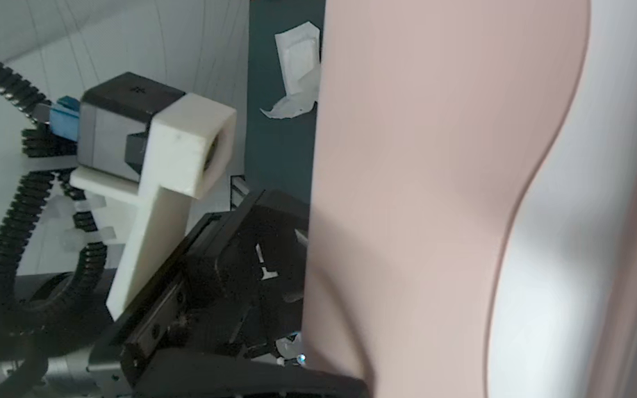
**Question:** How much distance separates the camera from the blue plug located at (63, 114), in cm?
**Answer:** 21.9cm.

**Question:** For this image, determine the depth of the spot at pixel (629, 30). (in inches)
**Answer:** 3.6in.

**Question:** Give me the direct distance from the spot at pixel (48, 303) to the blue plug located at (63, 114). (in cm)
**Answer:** 7.6cm.

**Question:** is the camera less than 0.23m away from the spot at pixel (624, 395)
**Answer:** Yep.

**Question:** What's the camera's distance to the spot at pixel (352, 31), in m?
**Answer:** 0.189m.

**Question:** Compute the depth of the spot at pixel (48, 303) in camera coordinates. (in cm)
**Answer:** 23.8cm.

